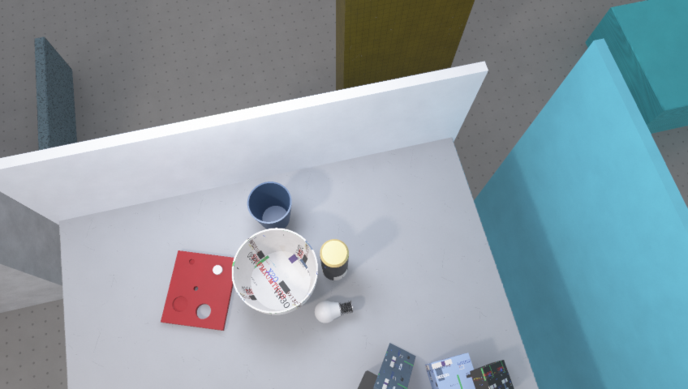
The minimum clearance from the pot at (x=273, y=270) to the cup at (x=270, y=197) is 1 cm.
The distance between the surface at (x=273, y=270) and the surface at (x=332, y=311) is 15 cm.
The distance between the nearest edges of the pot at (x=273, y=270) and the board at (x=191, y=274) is 3 cm.
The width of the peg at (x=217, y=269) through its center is 2 cm.
